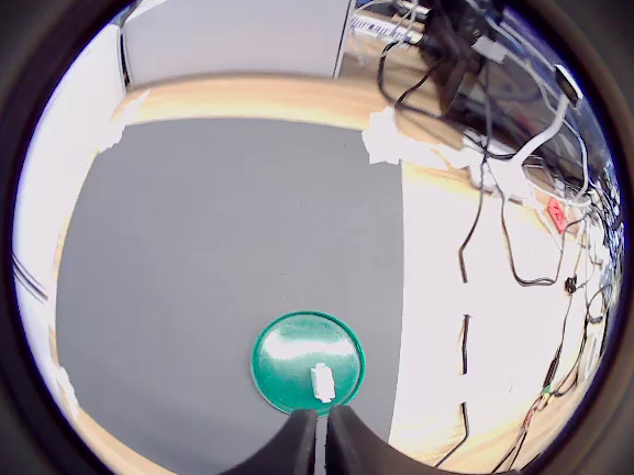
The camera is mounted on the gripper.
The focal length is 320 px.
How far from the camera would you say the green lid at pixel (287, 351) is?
22.0 cm
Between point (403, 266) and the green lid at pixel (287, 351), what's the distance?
12.0 cm
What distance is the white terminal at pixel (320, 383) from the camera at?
20.7 cm
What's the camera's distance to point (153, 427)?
17.2 cm
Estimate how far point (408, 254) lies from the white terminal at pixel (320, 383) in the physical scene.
13.2 cm
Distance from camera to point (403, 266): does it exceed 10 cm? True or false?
true
